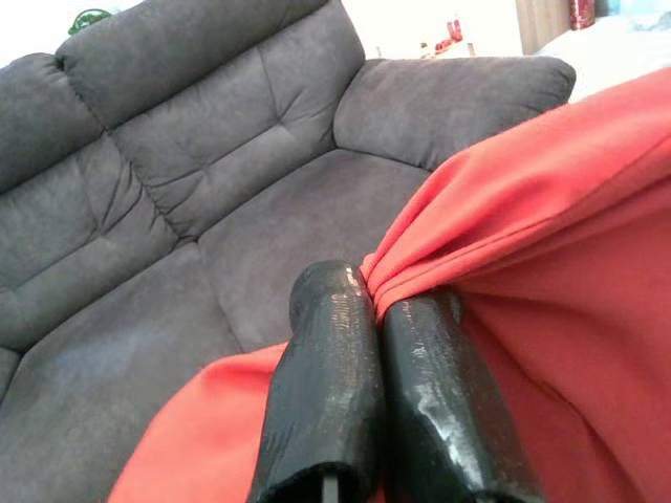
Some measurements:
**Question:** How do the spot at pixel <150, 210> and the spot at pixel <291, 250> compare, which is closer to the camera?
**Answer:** Closer: the spot at pixel <291, 250>

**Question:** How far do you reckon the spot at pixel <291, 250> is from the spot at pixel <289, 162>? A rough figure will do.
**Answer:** Around 15 in.

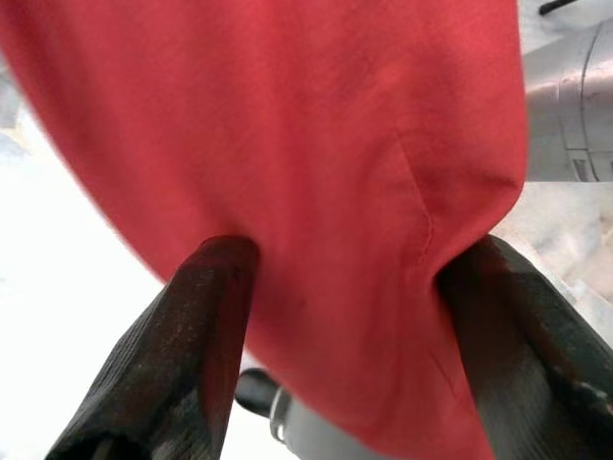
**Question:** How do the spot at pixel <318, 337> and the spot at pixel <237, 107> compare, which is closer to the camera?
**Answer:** Closer: the spot at pixel <237, 107>

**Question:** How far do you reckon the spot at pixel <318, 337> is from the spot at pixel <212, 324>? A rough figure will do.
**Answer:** Around 2 in.

